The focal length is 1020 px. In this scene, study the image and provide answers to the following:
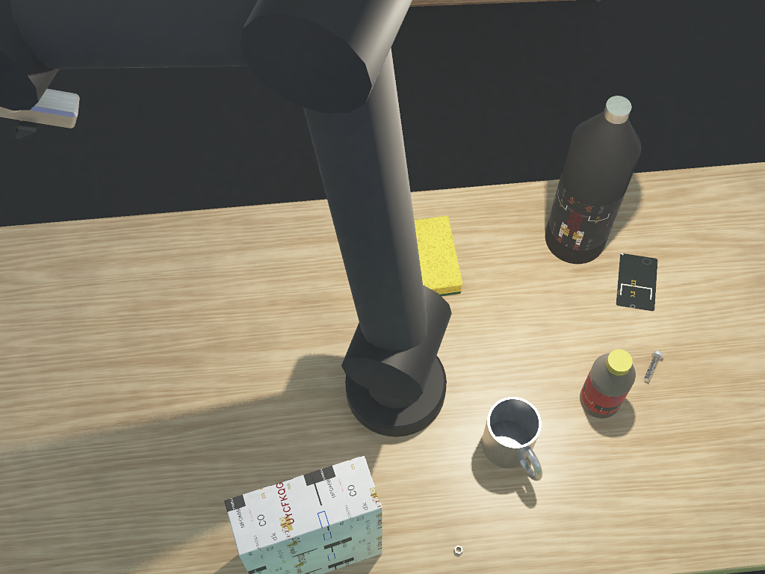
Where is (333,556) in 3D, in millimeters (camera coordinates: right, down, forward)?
(-58, 318, 1209)

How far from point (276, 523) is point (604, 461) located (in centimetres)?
47.6

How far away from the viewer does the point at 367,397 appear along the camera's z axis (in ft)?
4.40

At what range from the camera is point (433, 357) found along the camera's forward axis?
1216mm

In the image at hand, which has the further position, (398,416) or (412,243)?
(398,416)

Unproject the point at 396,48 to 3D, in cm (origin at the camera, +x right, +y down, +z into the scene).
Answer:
(3.5, -60.4, 259.6)

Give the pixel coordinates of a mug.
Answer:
[513,430]

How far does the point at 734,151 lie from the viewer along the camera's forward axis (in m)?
2.45

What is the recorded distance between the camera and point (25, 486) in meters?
1.32

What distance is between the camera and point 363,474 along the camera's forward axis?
1110 millimetres

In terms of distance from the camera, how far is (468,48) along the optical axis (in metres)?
2.60

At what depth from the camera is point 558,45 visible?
260.1 cm

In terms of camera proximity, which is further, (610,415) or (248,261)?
(248,261)

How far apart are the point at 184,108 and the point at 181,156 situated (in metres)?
0.14

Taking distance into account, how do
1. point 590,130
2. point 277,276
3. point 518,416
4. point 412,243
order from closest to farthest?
point 412,243 → point 590,130 → point 518,416 → point 277,276

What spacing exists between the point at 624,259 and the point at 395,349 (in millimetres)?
464

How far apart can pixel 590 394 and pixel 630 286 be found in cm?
20.9

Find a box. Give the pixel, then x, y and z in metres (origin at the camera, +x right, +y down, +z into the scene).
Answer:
(309,522), at (-0.077, 0.249, 1.086)

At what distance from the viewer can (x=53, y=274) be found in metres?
1.47
